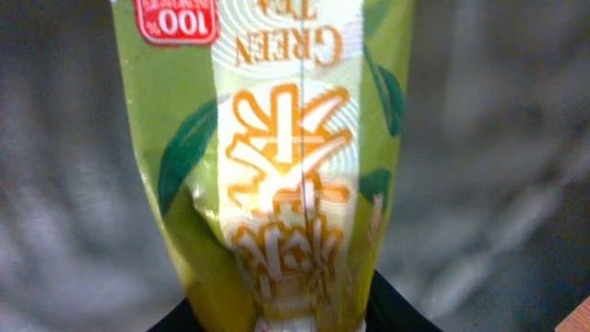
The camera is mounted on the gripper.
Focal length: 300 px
The surface at (116, 298) sits 11.5 cm from the camera.
The z-distance from the camera to the surface at (146, 231) is 10.9 cm.
The distance from the camera to the surface at (80, 103) comes out to 9.4 cm.
Measured from the camera, the farther of the surface at (249, 302) and the surface at (432, 278) is the surface at (432, 278).
Comparing how far the surface at (336, 282) and the surface at (107, 186) are from the camera, the nearer is the surface at (336, 282).
